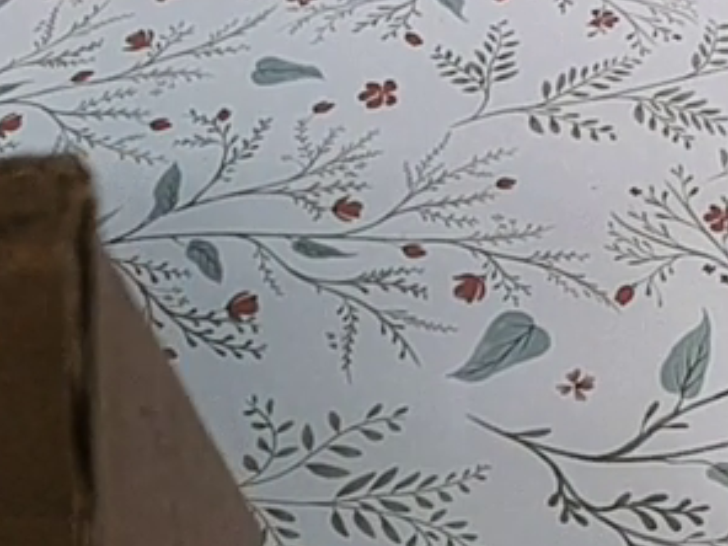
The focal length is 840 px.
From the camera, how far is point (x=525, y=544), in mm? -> Somewhere near 229mm.
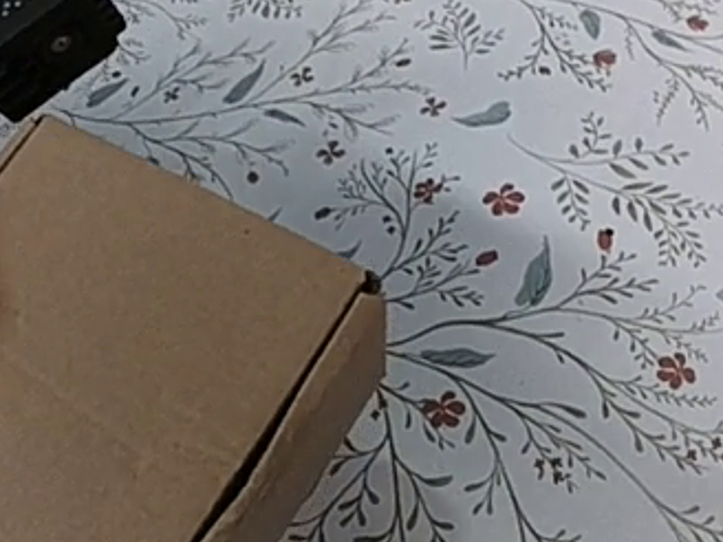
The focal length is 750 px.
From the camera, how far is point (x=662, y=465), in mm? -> Somewhere near 243mm.
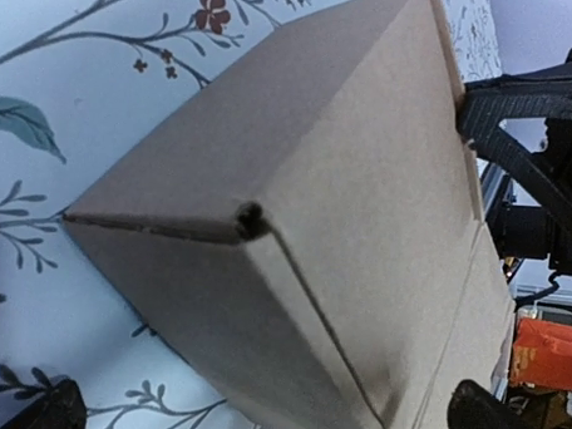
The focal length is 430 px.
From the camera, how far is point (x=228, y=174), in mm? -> Somewhere near 64mm.
